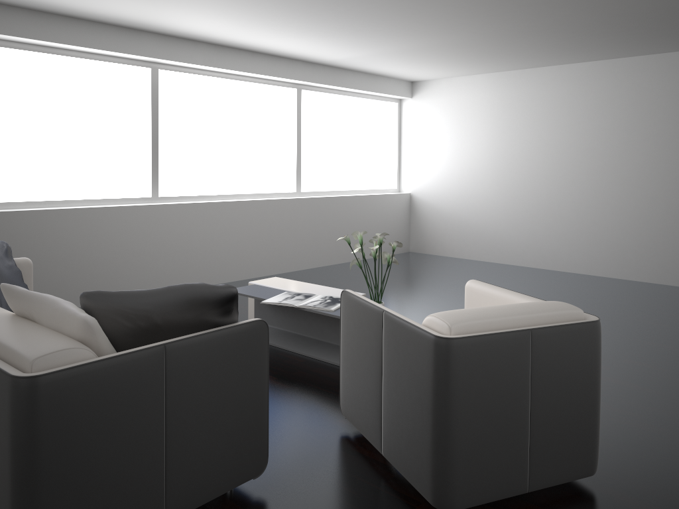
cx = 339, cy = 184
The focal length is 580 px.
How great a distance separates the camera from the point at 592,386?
2246mm

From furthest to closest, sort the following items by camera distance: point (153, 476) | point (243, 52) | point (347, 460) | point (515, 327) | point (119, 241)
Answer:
point (243, 52)
point (119, 241)
point (347, 460)
point (515, 327)
point (153, 476)

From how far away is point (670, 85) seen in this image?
6.25 meters

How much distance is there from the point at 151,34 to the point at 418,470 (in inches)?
184

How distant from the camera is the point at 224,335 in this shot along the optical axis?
82.7 inches

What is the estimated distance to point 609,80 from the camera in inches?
263

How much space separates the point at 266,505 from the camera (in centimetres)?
214

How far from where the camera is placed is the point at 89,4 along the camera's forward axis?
458 centimetres

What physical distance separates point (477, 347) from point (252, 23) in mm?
3887

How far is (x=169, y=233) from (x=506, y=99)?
4.52 m

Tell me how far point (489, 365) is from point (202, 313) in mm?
1034

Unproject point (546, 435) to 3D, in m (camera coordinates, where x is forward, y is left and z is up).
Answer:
(2.17, -0.77, -0.93)

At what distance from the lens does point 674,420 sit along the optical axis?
2.90 metres

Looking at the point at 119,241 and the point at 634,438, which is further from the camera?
the point at 119,241

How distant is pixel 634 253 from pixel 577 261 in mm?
656

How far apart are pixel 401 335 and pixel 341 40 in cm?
406

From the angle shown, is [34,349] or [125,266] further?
[125,266]

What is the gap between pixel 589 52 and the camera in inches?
246

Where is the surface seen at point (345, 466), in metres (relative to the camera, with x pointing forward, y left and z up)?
(2.43, -0.03, -1.17)

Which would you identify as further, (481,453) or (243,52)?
(243,52)

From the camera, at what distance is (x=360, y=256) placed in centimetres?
782

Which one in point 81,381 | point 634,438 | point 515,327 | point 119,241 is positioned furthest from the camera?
point 119,241

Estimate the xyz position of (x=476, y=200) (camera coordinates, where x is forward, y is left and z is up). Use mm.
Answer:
(7862, -1844, -216)
